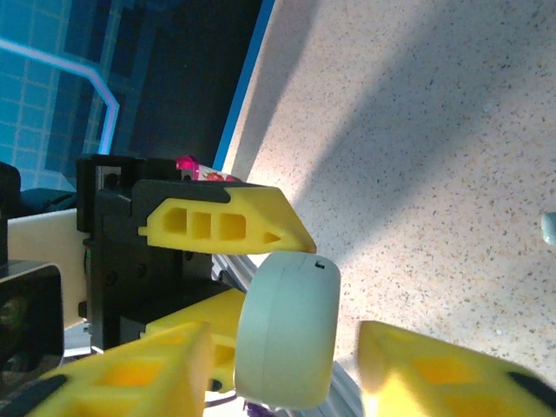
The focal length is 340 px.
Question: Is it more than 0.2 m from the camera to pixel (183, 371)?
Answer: no

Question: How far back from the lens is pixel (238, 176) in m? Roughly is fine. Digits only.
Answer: 0.62

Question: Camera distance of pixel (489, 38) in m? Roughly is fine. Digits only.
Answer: 0.28

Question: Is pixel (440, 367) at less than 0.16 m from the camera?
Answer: yes

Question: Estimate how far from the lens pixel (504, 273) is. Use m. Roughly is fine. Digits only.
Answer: 0.25

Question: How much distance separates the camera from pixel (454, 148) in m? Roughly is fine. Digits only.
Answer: 0.29

